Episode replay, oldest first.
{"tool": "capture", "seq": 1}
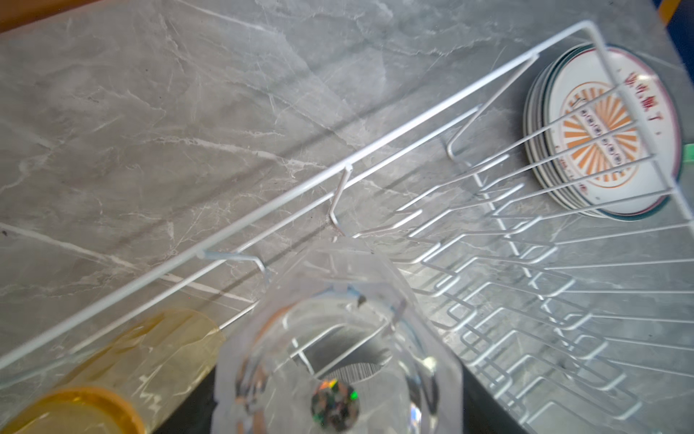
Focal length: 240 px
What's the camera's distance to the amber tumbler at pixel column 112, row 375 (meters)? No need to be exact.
approx. 0.12 meters

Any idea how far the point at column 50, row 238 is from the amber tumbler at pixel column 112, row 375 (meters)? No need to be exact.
approx. 0.17 meters

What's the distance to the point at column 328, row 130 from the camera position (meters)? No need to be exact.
approx. 0.25 meters

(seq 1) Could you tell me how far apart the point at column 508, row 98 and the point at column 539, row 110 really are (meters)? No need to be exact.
approx. 0.05 meters

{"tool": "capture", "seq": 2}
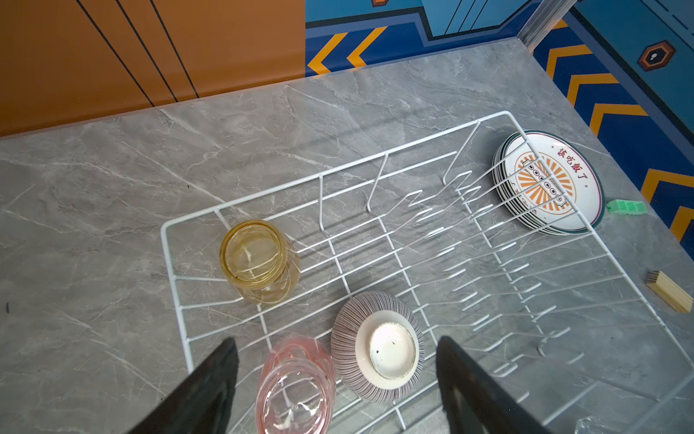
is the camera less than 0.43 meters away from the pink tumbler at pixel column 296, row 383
yes

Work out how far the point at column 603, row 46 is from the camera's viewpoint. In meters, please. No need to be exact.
approx. 0.52 meters

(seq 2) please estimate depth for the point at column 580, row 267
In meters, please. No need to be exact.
approx. 0.40 meters

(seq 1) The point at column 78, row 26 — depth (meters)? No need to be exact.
approx. 0.22 meters

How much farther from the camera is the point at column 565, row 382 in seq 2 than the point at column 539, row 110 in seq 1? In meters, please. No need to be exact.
0.09 meters

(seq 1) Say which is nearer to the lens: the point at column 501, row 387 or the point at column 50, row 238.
the point at column 50, row 238

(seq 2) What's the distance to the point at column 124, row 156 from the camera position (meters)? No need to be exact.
approx. 0.36 meters

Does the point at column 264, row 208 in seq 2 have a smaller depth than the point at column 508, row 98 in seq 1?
no

